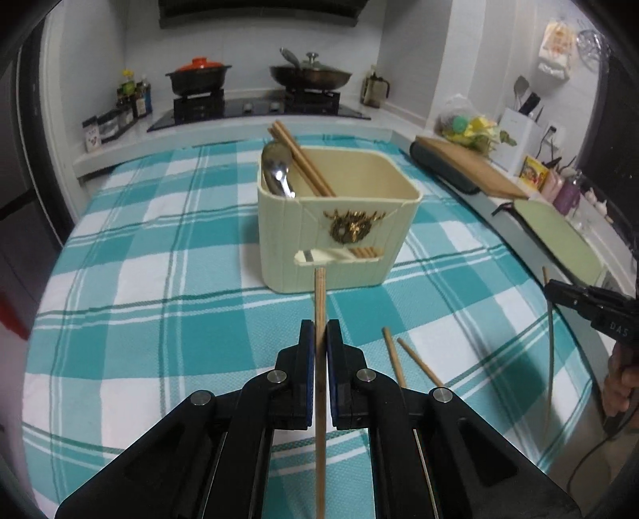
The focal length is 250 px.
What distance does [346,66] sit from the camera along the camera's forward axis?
938 mm

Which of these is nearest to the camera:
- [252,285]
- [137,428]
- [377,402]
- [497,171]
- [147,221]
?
[377,402]

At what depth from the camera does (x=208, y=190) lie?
0.41 m

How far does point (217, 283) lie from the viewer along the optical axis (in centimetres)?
27.3

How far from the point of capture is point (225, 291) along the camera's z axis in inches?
10.51

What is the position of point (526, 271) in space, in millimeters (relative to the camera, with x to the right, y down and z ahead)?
(414, 14, 357)

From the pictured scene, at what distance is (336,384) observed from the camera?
0.254 ft

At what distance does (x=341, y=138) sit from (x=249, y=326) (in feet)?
2.07

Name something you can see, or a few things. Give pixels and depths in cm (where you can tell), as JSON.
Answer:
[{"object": "metal spoon", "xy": [277, 175], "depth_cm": 25.2}, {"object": "gold stag emblem", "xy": [351, 228], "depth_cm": 21.8}, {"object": "long light wooden chopstick", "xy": [319, 296]}, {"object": "teal-and-white plaid cloth", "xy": [139, 280], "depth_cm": 25.6}]

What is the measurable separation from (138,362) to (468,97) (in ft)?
4.13

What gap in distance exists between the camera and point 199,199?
1.269 ft

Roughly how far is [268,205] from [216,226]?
0.18 m

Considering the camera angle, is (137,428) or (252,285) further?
(252,285)

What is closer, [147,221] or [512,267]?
[147,221]

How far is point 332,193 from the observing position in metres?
0.28

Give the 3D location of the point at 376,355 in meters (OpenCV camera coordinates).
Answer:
(0.060, 0.092, 0.233)

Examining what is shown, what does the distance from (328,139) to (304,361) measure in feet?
2.26

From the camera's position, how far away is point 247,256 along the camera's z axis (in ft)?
1.01
